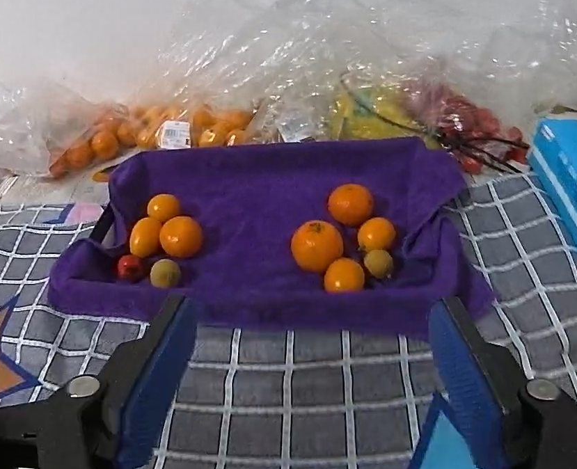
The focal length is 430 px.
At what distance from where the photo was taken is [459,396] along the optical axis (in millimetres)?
89

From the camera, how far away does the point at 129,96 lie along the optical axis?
0.604 meters

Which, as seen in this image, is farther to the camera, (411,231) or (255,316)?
(411,231)

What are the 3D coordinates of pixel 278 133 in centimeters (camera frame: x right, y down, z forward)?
(-1.3, -11.6, 48.9)

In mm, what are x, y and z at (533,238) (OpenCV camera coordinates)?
(221, 8, 345)

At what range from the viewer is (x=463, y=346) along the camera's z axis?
90 millimetres

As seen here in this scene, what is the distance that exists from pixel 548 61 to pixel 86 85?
663 mm

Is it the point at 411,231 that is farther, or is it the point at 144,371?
the point at 411,231

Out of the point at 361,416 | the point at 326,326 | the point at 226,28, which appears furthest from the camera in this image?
the point at 226,28

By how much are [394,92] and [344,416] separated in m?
0.336

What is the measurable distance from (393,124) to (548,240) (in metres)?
0.215

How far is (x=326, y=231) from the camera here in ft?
1.148

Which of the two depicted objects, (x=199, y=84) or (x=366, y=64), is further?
(x=199, y=84)

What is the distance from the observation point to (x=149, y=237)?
1.293 ft

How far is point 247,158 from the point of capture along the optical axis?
0.470m

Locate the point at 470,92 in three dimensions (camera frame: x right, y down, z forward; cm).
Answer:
(22.3, -17.2, 47.3)

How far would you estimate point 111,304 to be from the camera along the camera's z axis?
13.69 inches

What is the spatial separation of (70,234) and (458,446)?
437mm

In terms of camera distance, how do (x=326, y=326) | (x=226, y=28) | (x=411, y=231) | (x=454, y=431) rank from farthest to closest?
(x=226, y=28) → (x=411, y=231) → (x=326, y=326) → (x=454, y=431)

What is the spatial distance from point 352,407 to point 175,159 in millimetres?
337

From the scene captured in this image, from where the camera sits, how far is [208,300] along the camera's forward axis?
0.322 m

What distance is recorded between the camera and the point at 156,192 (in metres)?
0.477

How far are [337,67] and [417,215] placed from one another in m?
0.203
